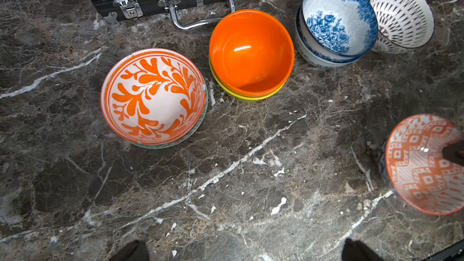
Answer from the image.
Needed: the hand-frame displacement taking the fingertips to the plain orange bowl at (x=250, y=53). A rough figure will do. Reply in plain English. Roughly 9 mm right, 52 mm up and 256 mm forward.
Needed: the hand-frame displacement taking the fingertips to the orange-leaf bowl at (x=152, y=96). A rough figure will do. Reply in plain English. Roughly 124 mm left, 7 mm up and 204 mm forward.
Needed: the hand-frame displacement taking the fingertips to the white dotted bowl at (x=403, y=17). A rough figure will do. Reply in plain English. Roughly 271 mm right, 98 mm up and 333 mm forward.
